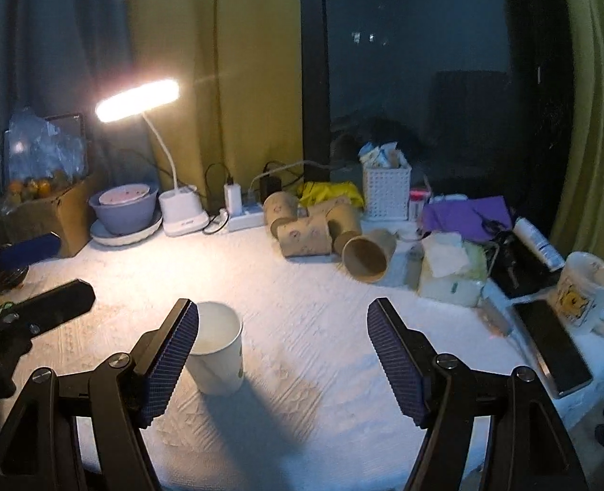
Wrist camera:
- From the camera, how far is the spot at pixel (279, 136)? In m, please. Digits only.
= 0.611
- Distance from camera to the spot at pixel (400, 367): does it exceed 0.2 metres?
= No
- Quick check: how far is the spot at pixel (165, 137) from the spot at pixel (246, 269)? In m, please. Digits only.
= 0.339
- Given 0.4 metres, is the spot at pixel (385, 457) nearer the camera than that?
= Yes
- What is the distance between the camera and the spot at pixel (246, 269)? In m, please. Digits only.
= 0.481
- The spot at pixel (256, 114) is how far from the camera? In m, please. Digits only.
= 0.571
